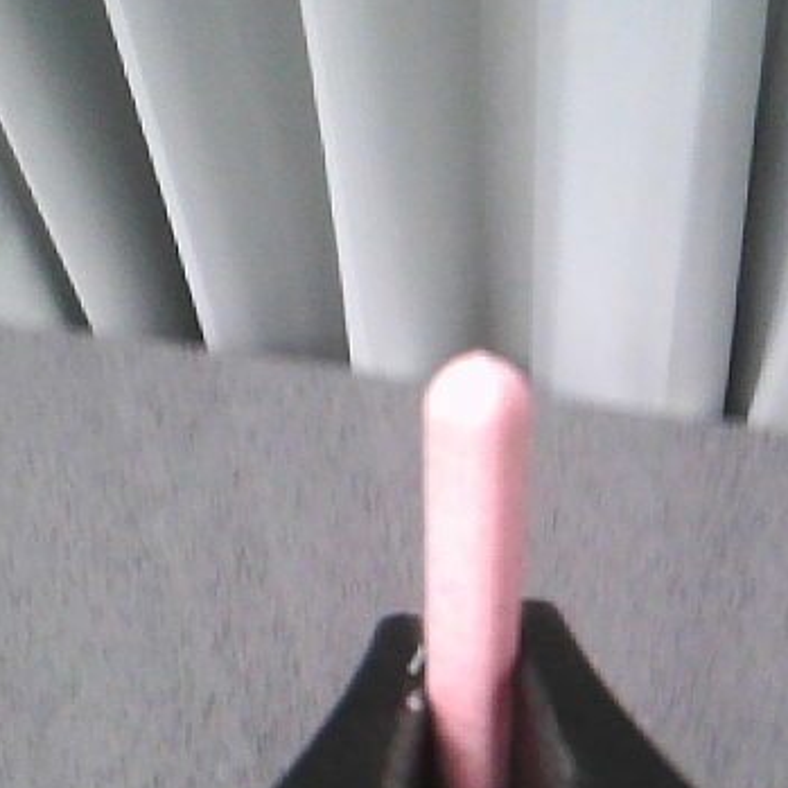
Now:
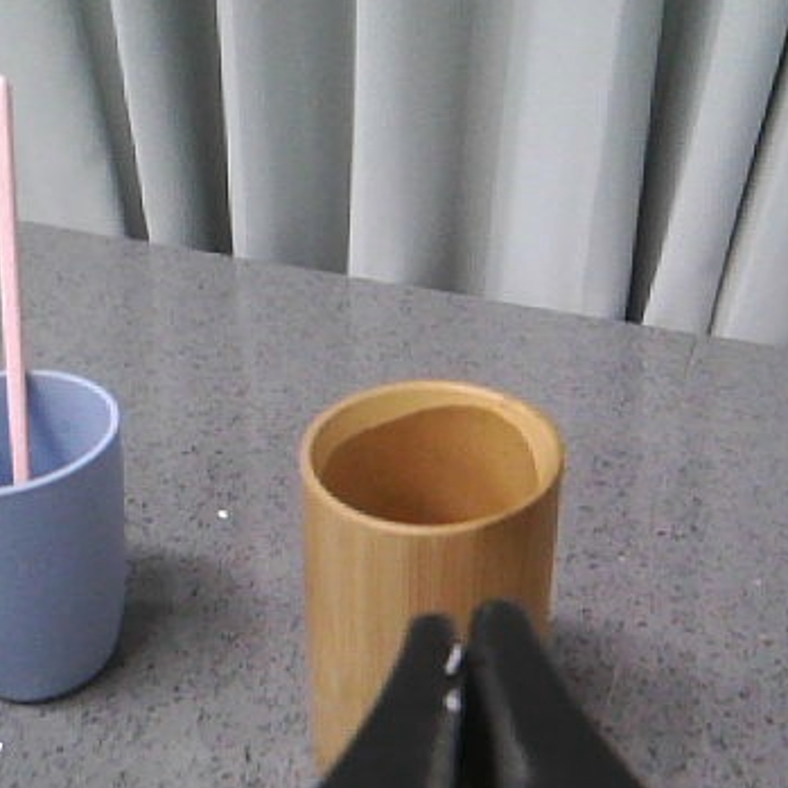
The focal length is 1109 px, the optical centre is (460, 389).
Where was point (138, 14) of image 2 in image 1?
[10, 56]
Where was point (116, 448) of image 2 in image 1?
out of view
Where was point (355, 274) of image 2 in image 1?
[359, 366]
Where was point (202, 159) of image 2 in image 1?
[139, 214]
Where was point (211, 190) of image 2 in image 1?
[158, 248]
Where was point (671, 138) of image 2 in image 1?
out of view
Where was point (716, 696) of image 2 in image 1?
out of view
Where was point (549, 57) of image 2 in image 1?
[603, 96]
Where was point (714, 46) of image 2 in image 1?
out of view
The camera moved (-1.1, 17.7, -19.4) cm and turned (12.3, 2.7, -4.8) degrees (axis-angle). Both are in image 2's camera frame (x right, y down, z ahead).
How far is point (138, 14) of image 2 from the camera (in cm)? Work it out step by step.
Match in image 1: (10, 56)
Lens distortion: small
Without the rotation = (10, 56) rotated by (-12.3, -2.7, 4.8) degrees = (-12, 262)
Parallax in y = 262 − 14 = 248 px
Pixels from centre = 262 − 389 = -127 px
Depth = (focal length × move down − pixels from centre × move ahead) / parallax = (1109 × 17.7 − (-127) × (-19.4)) / 248 = (19629.3 − 2463.8) / 248 = 17165.5 / 248 = 69.2 cm
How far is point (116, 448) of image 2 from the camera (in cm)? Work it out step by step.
Match in image 1: out of view, so can't triangulate
Depth by eye ≈ 37.8 cm
